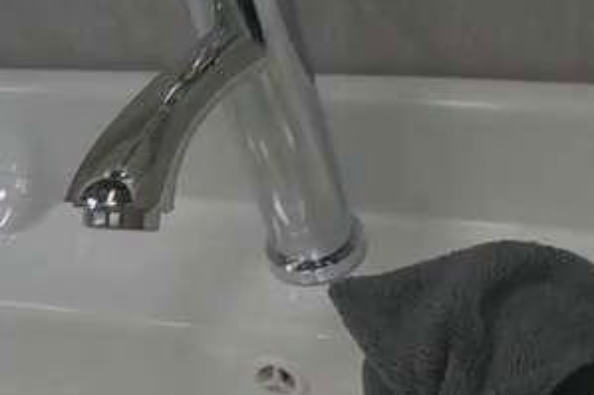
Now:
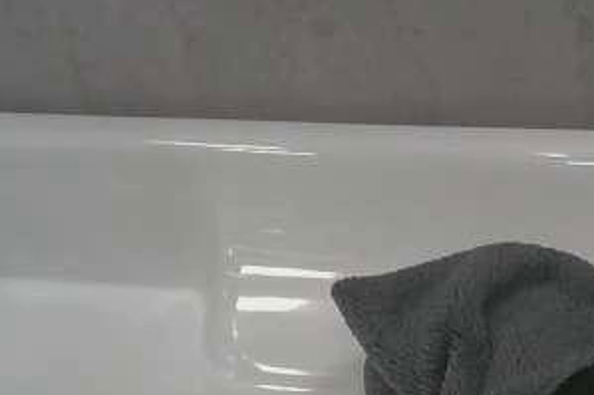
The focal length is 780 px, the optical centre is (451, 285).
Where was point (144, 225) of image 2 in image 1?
out of view
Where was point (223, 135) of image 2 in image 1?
out of view
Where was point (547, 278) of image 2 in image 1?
moved
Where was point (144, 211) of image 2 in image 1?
out of view
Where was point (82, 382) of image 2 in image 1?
out of view
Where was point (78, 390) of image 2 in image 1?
out of view
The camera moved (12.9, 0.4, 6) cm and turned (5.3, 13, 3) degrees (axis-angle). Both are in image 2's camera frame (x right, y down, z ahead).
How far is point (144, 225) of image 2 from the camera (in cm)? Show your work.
Same point in image 1: out of view, so can't triangulate
Depth: about 30.5 cm
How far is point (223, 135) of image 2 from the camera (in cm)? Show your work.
Same point in image 1: out of view, so can't triangulate
Depth: about 30.1 cm
